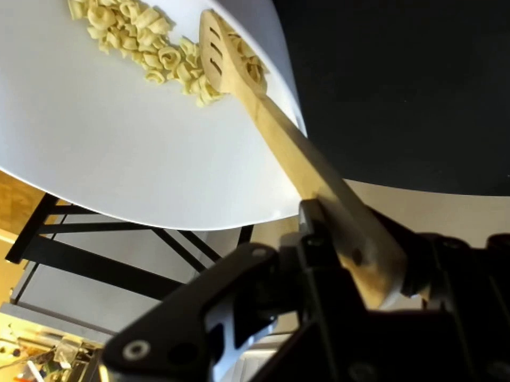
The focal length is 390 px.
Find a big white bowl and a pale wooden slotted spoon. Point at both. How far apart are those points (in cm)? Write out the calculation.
Big white bowl: at (87, 143), depth ≈ 37.8 cm
Pale wooden slotted spoon: at (279, 124), depth ≈ 20.4 cm
Gap in the image plane ≈ 18.3 cm
Depth gap = 37.8 − 20.4 = 17.4 cm
Total distance = √(gap in the image plane² + depth gap²) = √(18.3² + 17.4²) = 25.3 cm
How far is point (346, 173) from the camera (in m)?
0.499
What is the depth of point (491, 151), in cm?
41.9
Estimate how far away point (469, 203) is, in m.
0.653
